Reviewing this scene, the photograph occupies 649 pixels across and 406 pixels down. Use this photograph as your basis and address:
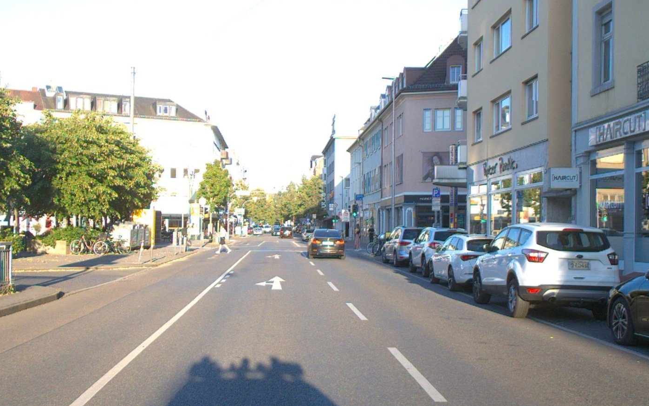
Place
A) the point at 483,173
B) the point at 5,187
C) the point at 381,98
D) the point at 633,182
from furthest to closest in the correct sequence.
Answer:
the point at 381,98 > the point at 483,173 > the point at 5,187 > the point at 633,182

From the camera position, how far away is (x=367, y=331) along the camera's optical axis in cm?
1124

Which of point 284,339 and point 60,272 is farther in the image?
point 60,272

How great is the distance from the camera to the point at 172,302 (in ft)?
51.1

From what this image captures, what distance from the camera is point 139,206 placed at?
48475 mm

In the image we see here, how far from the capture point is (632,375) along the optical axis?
26.9ft

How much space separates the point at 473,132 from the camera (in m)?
36.6

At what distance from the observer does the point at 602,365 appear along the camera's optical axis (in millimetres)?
8705

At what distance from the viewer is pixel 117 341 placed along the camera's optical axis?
33.1 feet

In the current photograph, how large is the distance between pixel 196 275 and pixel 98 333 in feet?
46.1

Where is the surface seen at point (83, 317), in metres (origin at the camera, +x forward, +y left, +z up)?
(13.00, 4.24, -1.91)

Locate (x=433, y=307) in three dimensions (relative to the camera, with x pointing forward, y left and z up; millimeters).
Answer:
(15000, -2179, -1984)

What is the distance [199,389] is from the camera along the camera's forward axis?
705cm

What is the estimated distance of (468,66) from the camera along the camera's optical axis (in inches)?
1474

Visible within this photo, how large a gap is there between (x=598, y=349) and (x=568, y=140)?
17195 millimetres

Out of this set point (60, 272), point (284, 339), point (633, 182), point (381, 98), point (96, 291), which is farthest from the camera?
point (381, 98)

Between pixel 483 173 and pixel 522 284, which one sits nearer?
pixel 522 284

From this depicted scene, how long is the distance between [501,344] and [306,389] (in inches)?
155

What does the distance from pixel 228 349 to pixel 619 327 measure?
5.60 meters

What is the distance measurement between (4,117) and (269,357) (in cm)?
2323

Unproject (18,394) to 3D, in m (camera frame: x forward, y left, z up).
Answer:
(6.87, 2.86, -1.70)

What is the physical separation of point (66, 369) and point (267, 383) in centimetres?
229

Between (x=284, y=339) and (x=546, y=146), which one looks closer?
(x=284, y=339)
